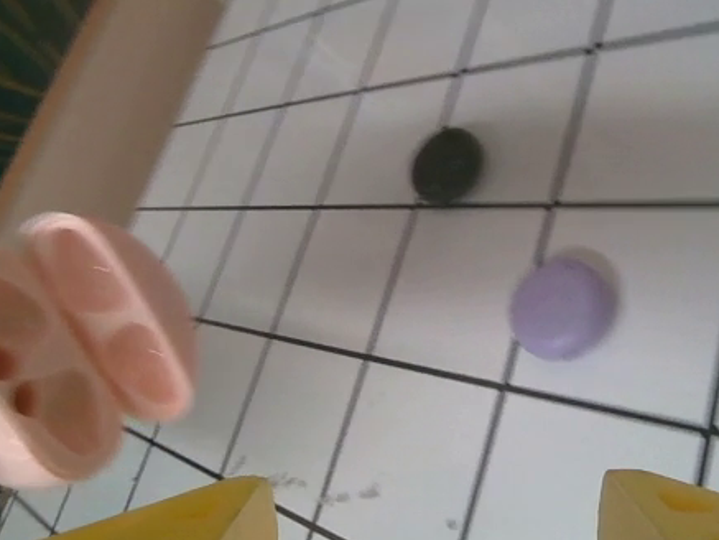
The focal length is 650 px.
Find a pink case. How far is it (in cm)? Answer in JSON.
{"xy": [58, 335], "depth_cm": 12.5}
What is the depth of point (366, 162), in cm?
46.8
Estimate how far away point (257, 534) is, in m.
0.08
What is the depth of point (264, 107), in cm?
59.7
